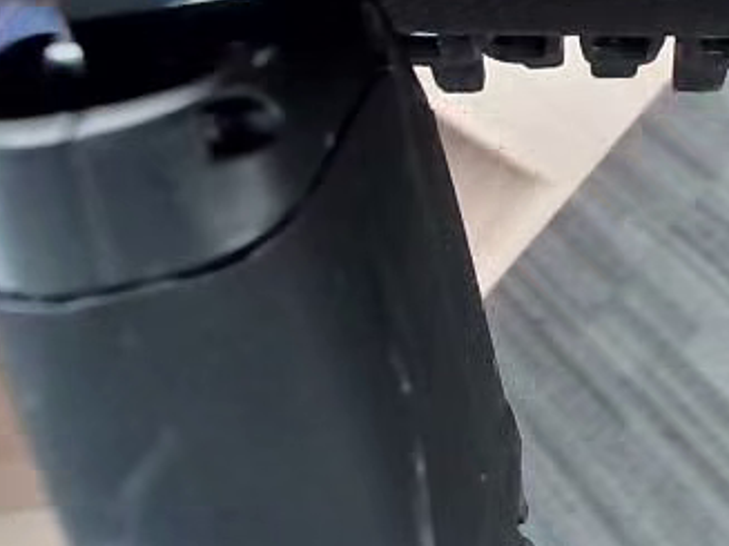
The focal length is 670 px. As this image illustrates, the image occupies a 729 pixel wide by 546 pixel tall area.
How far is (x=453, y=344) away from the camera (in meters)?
0.069

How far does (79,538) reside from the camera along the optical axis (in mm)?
71

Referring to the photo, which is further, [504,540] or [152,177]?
[504,540]

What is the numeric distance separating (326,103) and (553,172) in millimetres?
695

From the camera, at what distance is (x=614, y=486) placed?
0.682 m

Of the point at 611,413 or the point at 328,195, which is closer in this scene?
the point at 328,195

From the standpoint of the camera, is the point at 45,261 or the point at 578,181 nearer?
the point at 45,261

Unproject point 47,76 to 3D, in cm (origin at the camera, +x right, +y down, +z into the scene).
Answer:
(-2.4, -1.6, 5.8)

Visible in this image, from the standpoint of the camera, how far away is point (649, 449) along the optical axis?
663mm

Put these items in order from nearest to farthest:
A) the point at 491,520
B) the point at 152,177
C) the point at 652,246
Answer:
1. the point at 152,177
2. the point at 491,520
3. the point at 652,246

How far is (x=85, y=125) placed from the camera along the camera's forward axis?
52 mm

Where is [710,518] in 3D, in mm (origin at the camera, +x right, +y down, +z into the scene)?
(327, 236, 618)

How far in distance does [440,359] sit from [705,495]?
26.53 inches

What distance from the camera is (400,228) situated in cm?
6.3

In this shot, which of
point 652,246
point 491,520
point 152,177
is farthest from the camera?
point 652,246

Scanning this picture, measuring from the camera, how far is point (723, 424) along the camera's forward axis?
620 millimetres

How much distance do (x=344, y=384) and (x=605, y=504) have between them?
710mm

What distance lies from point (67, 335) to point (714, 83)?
0.340 ft

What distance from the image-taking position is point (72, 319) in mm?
58

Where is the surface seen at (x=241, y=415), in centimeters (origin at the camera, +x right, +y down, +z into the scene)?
(-0.9, 1.1, 6.0)

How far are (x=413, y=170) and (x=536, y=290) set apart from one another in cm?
73.6

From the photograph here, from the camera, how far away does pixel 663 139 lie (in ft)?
2.298
